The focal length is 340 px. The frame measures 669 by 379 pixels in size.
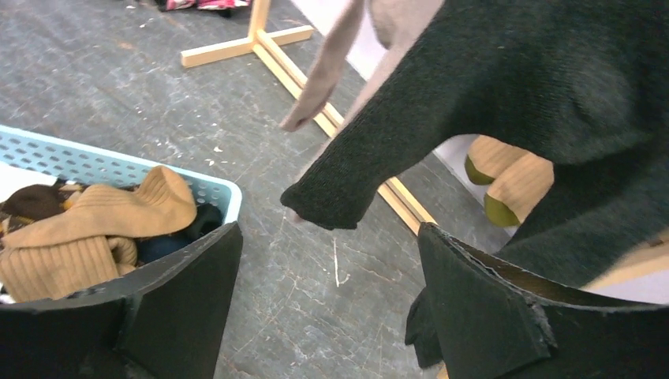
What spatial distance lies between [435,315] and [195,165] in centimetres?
41.2

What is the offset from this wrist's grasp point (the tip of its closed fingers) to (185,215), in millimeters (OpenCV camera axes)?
(-152, 10, 205)

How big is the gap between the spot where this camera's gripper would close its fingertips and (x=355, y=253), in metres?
0.342

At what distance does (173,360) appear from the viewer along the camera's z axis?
3.43 inches

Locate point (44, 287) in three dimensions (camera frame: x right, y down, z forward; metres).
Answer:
(-0.248, 0.083, 0.290)

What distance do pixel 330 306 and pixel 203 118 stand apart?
1.076ft

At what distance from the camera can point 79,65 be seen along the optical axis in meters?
0.479

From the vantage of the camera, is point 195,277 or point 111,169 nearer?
point 195,277

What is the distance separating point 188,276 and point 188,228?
288 mm

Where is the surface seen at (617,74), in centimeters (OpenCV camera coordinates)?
(11.2, -4.6, 13.3)

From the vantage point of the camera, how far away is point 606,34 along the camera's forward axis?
129mm

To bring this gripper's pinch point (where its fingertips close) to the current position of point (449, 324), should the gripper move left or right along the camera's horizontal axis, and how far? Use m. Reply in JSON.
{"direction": "right", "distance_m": 0.040}

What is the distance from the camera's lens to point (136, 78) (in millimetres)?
501

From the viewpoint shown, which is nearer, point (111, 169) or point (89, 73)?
point (111, 169)

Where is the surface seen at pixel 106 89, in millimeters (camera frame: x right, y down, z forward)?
(-317, -142, 475)

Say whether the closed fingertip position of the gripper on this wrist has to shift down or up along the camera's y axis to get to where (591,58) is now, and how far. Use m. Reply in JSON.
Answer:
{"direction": "up", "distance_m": 0.069}

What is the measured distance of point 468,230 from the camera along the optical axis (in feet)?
1.908

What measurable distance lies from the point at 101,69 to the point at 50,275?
0.329 metres

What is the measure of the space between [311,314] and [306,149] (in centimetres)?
25.3

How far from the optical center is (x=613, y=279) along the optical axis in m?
0.346

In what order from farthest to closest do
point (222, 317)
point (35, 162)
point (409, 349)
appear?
point (409, 349), point (35, 162), point (222, 317)

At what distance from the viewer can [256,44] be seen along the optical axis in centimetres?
60.2

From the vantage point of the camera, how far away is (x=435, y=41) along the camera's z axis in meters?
0.148

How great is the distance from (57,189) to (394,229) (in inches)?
16.76

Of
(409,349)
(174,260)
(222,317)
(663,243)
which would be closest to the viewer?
(174,260)

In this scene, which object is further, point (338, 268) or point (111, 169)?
point (338, 268)

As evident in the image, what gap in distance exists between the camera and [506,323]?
0.248 ft
